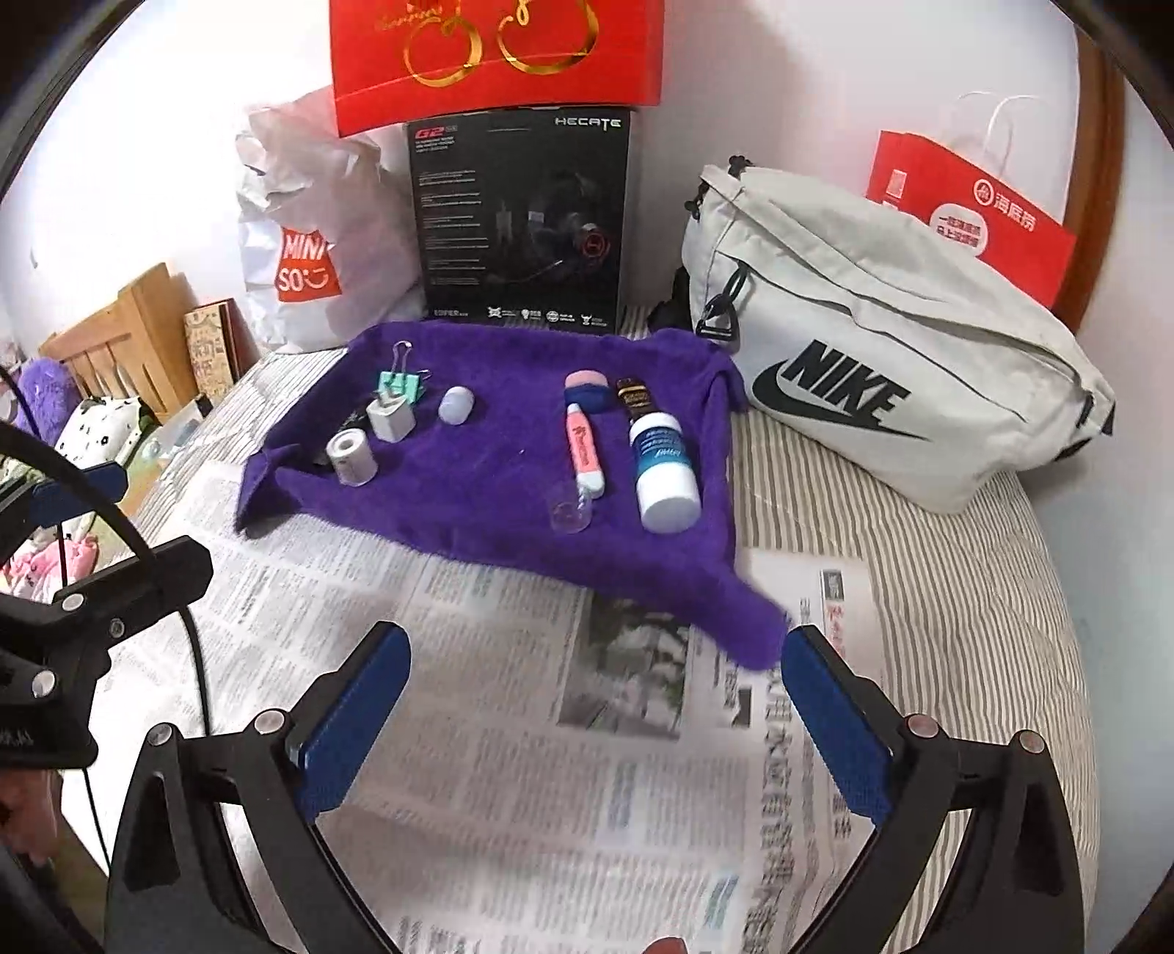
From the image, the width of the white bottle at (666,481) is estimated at 3.3 cm.
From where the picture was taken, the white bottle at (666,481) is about 25.7 cm away.
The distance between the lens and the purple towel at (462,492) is 29.1 cm.
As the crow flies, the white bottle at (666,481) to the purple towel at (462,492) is 13.4 cm.
